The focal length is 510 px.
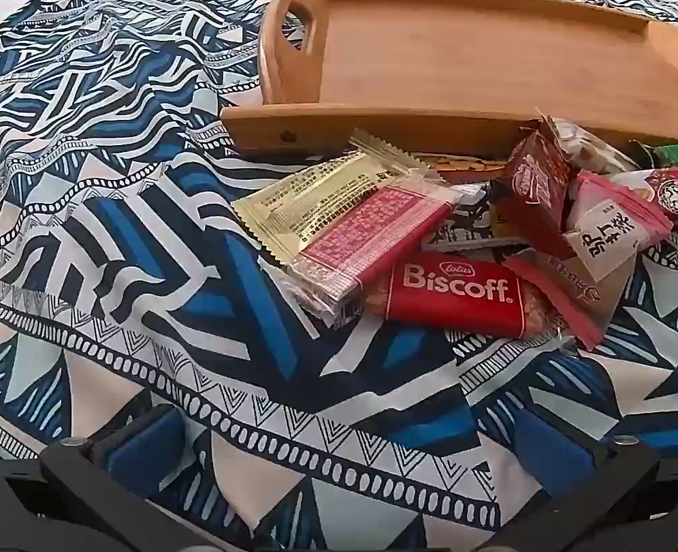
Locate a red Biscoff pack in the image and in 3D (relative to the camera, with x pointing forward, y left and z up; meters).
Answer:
(455, 292), at (0.170, -0.039, -0.005)

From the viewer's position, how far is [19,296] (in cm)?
17.9

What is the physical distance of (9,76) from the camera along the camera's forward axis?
367mm

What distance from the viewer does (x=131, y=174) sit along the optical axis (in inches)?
9.15

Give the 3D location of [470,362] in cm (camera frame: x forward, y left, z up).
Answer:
(15.7, -4.2, -2.7)

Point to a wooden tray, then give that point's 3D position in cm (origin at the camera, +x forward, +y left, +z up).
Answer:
(465, 57), at (31.5, -8.5, 14.8)

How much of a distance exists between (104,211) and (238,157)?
7.2 cm

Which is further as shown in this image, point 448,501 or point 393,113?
point 393,113

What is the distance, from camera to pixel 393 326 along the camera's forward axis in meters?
0.17

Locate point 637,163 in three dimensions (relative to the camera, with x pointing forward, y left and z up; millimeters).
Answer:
(218, -148, 57)

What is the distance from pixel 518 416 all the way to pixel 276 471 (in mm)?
71

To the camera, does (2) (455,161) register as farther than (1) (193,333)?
Yes

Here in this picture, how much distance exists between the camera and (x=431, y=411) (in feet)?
0.48

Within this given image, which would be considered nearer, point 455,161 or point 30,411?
point 30,411

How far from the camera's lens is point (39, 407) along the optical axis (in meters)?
0.14

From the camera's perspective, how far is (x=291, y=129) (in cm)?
23.1

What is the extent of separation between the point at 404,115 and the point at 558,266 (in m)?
0.10

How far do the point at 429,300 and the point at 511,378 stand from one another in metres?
0.04

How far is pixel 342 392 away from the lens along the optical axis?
149mm
